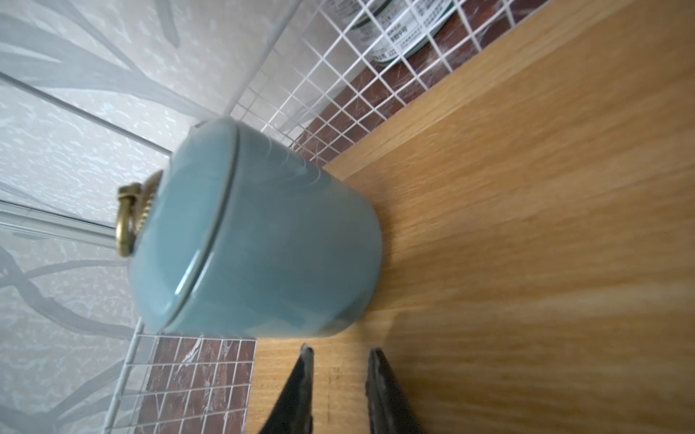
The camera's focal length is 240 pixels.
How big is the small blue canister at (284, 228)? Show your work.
Real span ~ 9.4 cm
Edge pixels: (117, 223), (380, 232)
Span in pixels = sqrt((380 - 117)**2 + (232 - 223)**2) = 263 px
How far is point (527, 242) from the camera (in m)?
0.076
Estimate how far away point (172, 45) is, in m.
0.222
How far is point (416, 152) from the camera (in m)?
0.120
